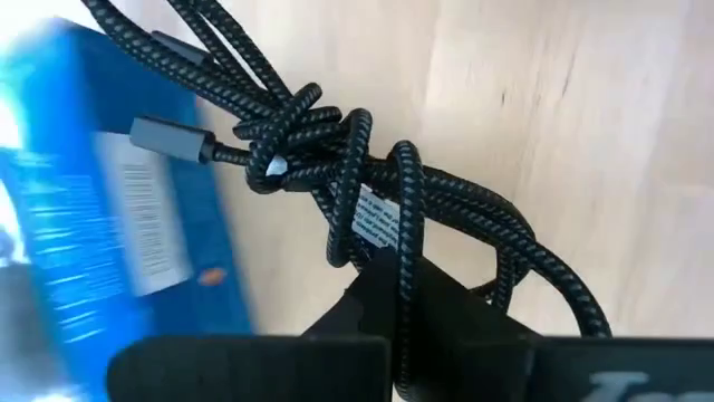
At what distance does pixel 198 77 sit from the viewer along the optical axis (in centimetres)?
10.6

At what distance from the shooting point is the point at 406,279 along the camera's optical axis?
8.3 centimetres

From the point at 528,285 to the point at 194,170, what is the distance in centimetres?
16.3

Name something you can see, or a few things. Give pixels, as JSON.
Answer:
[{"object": "black braided USB-C cable", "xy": [334, 168]}]

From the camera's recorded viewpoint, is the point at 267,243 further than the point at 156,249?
Yes

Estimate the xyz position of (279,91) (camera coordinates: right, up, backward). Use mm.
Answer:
(-24, 34, -109)

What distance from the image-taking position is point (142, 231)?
0.476 feet

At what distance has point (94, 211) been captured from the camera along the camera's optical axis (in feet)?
0.432

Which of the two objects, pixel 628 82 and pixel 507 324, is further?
pixel 628 82

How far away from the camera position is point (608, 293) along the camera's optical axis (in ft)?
0.453

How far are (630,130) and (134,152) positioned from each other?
19.5 centimetres

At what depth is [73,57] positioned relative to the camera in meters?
0.134

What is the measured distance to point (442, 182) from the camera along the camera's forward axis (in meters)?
0.099

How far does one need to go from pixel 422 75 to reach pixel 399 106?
0.052ft

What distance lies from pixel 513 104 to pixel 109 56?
16.7 centimetres

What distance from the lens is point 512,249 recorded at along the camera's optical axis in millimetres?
98

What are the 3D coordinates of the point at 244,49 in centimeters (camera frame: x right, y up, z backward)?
(-3.4, 4.6, -10.6)
